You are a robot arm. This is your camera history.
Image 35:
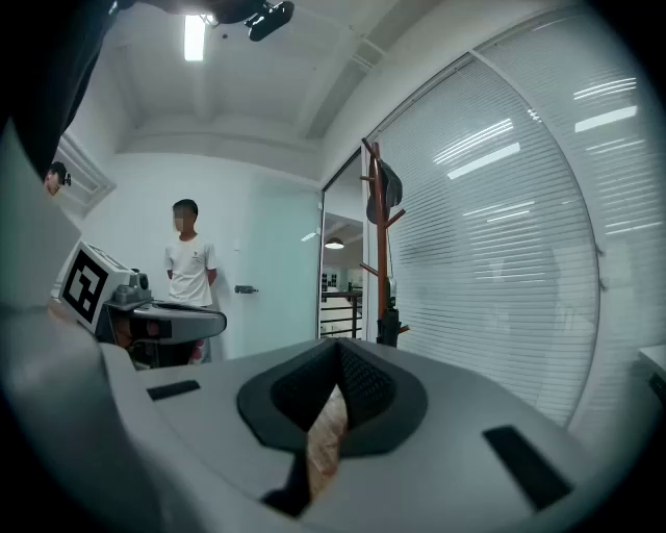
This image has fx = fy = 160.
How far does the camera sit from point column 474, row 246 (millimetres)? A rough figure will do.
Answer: 474
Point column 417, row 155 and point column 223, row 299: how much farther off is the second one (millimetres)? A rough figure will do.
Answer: 613
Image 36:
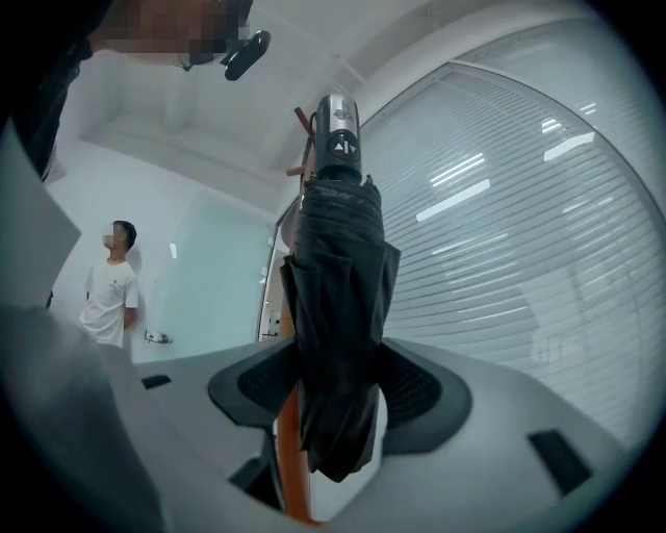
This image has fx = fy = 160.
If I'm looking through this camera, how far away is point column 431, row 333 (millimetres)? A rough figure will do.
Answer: 299
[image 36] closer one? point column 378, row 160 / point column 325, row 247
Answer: point column 325, row 247
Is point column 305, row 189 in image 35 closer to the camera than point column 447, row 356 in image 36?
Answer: No.
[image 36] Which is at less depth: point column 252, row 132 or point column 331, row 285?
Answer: point column 331, row 285
